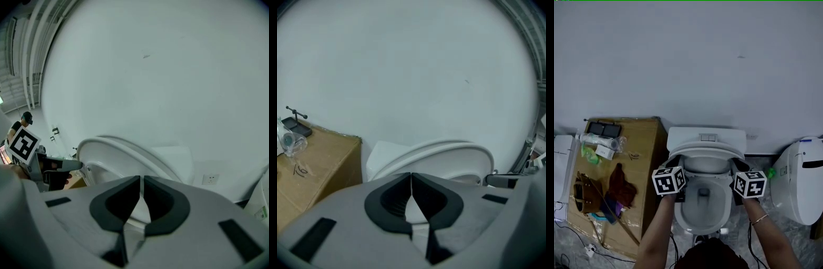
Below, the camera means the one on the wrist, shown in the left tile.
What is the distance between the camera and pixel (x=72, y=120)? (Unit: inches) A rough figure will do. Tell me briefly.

From the viewpoint of this photo, pixel (x=72, y=120) is 25 in away.

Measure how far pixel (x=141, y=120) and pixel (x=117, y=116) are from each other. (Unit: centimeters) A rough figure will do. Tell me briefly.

The vector from pixel (x=141, y=120) to pixel (x=117, y=116) has a length of 12 cm.

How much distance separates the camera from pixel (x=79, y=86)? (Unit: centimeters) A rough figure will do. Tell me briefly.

The distance from the camera to pixel (x=79, y=86) is 45 cm.

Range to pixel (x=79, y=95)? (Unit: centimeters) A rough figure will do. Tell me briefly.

Along the camera's viewing axis, pixel (x=79, y=95) is 49 cm out.

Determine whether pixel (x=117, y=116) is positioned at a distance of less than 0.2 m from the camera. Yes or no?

no

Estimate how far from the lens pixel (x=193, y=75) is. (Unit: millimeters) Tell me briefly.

Relative to the camera, pixel (x=193, y=75) sits at a depth of 183 mm.

